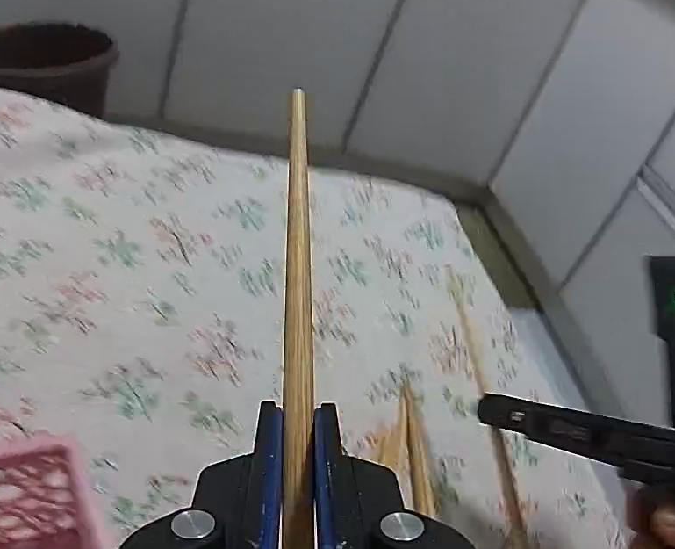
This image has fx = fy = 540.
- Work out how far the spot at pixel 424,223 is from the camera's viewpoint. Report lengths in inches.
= 23.9
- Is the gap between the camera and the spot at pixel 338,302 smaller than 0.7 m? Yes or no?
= Yes
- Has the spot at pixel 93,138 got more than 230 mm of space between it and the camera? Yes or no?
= Yes
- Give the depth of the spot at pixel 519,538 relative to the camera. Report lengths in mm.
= 344
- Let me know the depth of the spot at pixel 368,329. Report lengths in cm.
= 45.3
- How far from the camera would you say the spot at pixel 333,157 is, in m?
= 1.195
